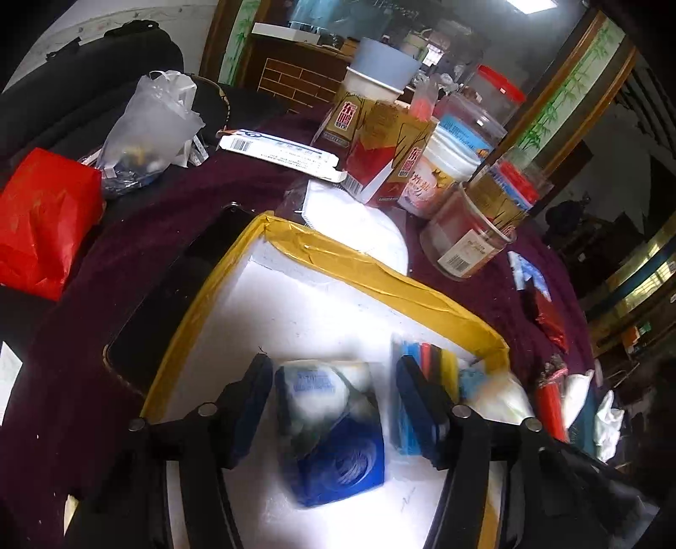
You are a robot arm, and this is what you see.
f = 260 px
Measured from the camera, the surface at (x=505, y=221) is 20.5 centimeters away.
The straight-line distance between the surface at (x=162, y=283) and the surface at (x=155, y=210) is 6.9 centimeters.
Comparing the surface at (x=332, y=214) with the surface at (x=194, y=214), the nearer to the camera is the surface at (x=194, y=214).
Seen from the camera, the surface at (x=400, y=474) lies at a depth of 12.6 centimeters.
